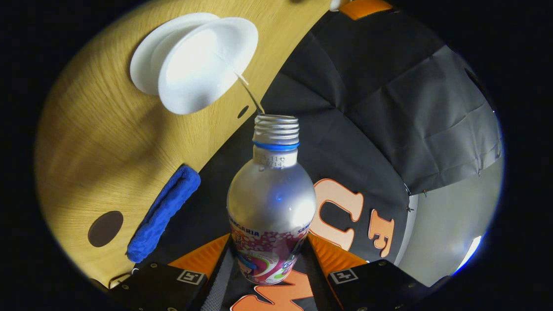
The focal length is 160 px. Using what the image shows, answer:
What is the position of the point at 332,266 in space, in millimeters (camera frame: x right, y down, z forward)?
(37, 78, 72)

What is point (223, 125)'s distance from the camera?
41.4 cm

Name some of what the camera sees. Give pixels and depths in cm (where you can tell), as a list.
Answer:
- silver water bottle (271, 205)
- cup (208, 64)
- blue cloth (163, 213): 24.8 cm
- coaster (105, 228)

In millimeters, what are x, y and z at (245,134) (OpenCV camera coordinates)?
(-120, -95, 597)

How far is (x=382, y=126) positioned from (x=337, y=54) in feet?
1.55

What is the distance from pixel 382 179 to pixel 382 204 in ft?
0.53

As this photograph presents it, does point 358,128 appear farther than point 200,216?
Yes

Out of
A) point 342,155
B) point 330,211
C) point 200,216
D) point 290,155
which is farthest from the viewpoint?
point 342,155

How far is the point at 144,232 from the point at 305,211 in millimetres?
351

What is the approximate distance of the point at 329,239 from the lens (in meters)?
0.49

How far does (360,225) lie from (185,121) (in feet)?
2.48

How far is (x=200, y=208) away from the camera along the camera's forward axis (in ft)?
1.41

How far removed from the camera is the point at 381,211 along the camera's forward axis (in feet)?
2.20

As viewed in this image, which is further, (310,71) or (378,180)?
(378,180)

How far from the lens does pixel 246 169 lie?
95 millimetres

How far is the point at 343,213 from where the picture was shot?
569mm

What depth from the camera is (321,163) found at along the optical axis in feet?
2.13

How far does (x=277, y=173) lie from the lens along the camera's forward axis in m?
0.09
